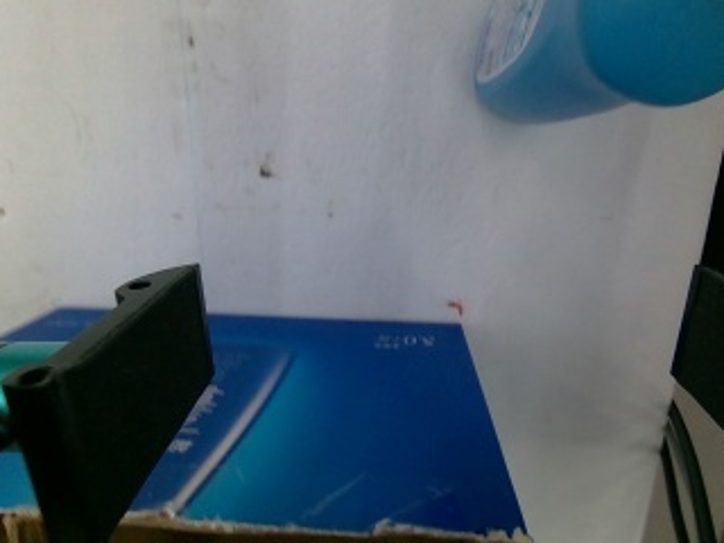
Along the camera's viewing axis, pixel (290, 39) is 10.2 inches out.
Pixel (268, 354) is at a depth of 9.9 inches.
The vector from pixel (664, 157) to pixel (704, 299) has a length of 8.7 inches.
The segment joining pixel (57, 84) and pixel (290, 39) has a length of 5.0 inches.
The z-distance from the camera to pixel (664, 157) is 10.5 inches.
